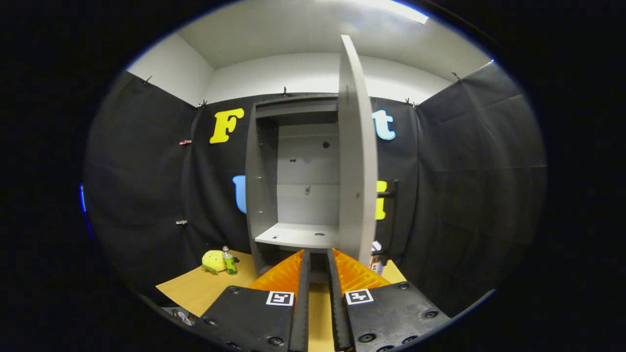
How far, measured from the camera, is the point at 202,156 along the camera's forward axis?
867mm

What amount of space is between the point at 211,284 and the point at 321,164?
0.880 meters

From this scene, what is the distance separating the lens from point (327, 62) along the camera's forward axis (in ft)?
3.314

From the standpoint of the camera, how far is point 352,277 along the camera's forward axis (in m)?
0.090

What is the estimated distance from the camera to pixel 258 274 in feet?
1.723

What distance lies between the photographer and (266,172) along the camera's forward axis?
66.3 centimetres

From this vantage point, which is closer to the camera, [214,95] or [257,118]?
[257,118]

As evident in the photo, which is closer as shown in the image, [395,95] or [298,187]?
[298,187]

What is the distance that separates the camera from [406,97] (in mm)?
991

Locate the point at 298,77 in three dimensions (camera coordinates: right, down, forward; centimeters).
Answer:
(-15.2, -94.7, 99.7)

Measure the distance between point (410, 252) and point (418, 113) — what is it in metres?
1.198

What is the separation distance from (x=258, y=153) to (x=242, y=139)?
1.439 feet

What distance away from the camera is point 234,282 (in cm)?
53.7

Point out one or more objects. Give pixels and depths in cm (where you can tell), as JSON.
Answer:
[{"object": "tall shoe cabinet", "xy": [266, 186], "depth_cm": 66.3}, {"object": "wooden table", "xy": [195, 291]}, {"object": "soft yellow plush toy", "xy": [213, 261], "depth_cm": 58.0}]

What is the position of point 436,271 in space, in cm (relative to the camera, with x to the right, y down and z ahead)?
(75.7, 65.0, 63.7)

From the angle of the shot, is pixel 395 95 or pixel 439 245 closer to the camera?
pixel 439 245

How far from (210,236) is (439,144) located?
167.1cm

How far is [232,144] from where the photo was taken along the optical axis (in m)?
0.889
